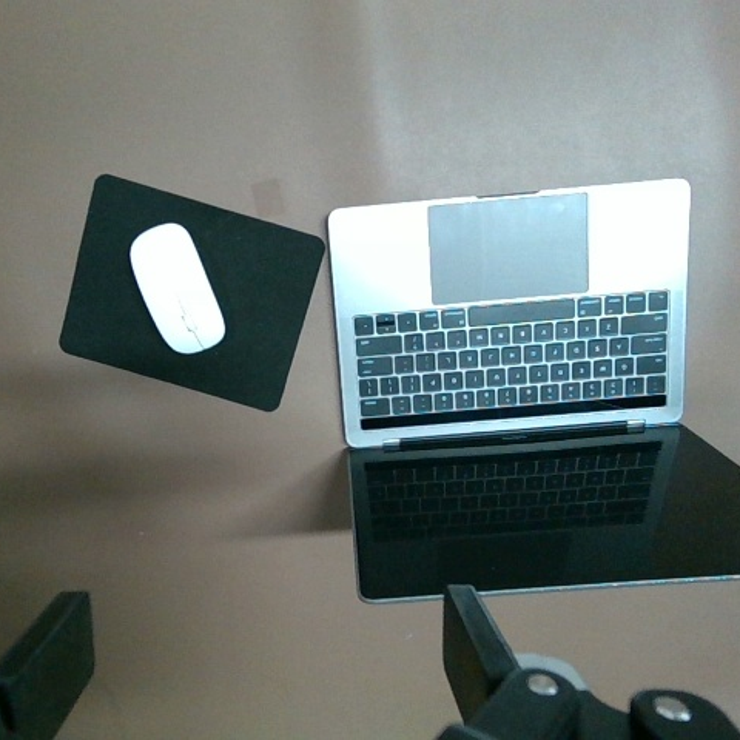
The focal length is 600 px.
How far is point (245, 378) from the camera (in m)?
0.538
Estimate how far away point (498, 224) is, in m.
0.499
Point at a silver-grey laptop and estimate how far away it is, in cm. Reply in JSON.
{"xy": [500, 315], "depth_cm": 51.4}
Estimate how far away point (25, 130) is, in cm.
50.3
